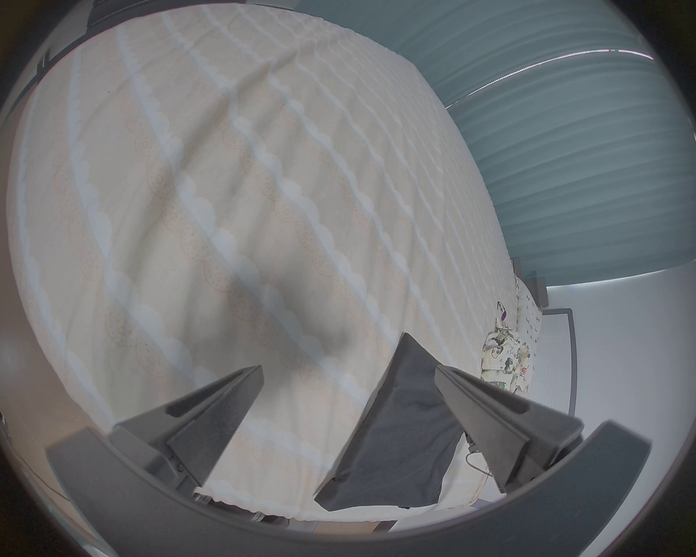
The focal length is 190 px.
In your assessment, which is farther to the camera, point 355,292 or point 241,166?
point 355,292

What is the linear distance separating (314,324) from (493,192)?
1.641 meters

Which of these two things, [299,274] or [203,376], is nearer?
[203,376]

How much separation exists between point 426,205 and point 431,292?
0.508 feet

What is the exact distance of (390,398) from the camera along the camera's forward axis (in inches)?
7.17

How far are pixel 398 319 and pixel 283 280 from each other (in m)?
0.147

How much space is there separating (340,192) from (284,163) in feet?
0.213

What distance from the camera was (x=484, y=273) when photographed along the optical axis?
50.4cm

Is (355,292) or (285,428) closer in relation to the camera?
(285,428)

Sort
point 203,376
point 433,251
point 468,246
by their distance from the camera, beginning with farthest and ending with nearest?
point 468,246, point 433,251, point 203,376

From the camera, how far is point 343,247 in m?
0.185

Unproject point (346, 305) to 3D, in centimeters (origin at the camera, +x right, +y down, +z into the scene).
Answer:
(-0.1, 2.5, 17.9)

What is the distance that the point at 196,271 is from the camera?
0.106 meters

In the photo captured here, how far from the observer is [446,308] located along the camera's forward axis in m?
0.308

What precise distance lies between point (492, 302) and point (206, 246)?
0.745m

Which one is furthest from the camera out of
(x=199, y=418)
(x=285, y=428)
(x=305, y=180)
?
(x=305, y=180)

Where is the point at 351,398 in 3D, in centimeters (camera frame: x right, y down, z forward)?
(0.4, 11.9, 16.8)

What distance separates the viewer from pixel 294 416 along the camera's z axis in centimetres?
13.1

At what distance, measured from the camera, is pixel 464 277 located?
383mm

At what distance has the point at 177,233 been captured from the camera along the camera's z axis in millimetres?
99

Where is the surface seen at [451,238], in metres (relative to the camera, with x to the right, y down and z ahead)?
(0.222, -0.086, 0.362)

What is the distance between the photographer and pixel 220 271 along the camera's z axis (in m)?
0.117

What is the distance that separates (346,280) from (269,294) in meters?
0.075
